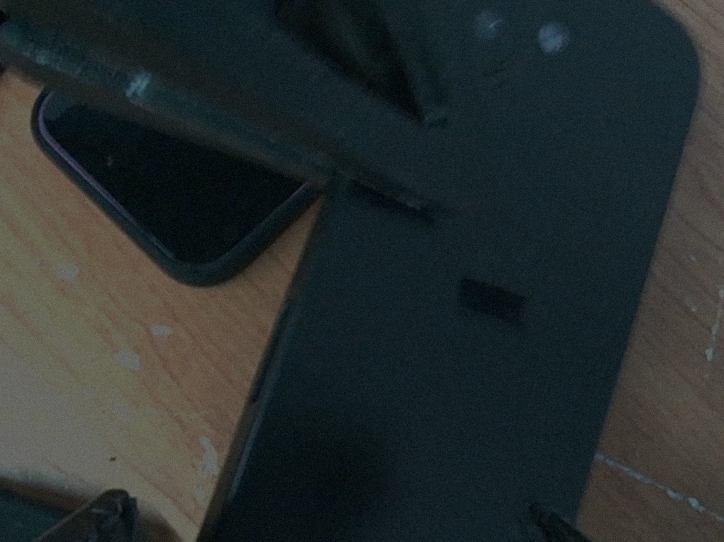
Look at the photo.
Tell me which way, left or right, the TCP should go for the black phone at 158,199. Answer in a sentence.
That's left.
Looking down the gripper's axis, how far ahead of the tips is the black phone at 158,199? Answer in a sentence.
It's 94 mm.
